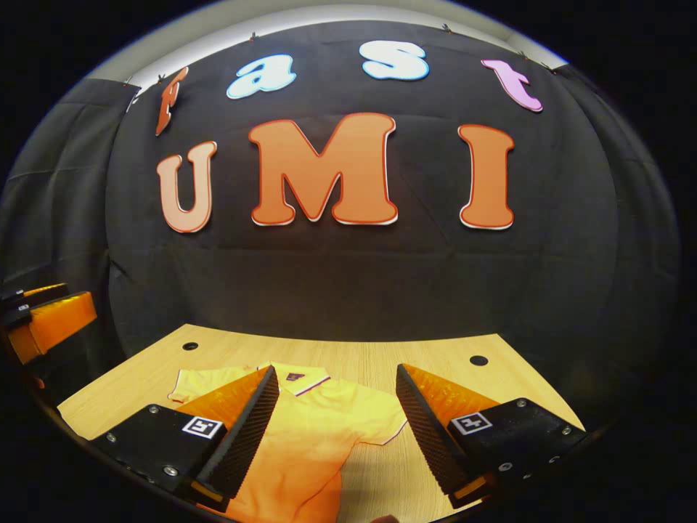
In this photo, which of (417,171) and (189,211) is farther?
(189,211)

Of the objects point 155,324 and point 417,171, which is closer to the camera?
point 417,171

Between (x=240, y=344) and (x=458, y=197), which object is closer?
(x=458, y=197)

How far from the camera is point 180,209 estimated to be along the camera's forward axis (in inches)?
21.44

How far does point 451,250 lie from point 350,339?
1.279ft

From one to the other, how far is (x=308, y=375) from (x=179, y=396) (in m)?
0.295

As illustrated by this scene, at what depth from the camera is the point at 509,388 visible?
0.343 m

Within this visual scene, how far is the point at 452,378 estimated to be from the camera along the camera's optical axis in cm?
42.4

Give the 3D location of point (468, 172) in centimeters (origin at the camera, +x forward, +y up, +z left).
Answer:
(47.7, 24.6, -29.7)

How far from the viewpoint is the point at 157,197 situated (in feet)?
1.769

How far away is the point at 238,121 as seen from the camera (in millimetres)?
463

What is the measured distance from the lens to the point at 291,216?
0.527 m

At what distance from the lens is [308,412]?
1.080 ft

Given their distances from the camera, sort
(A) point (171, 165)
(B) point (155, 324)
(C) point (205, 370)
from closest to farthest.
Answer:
(C) point (205, 370) < (A) point (171, 165) < (B) point (155, 324)

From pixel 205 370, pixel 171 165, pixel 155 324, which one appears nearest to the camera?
pixel 205 370

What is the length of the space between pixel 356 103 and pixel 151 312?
986 millimetres

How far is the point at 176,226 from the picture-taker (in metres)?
0.560

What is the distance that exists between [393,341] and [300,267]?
0.359 metres

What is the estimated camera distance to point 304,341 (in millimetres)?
615

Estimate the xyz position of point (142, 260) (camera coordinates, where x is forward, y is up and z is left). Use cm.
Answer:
(56.1, 1.1, 69.4)

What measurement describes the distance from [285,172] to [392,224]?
0.284 meters

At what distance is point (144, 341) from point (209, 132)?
2.892 ft

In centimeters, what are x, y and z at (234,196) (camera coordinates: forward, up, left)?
(52.2, 19.1, 28.6)
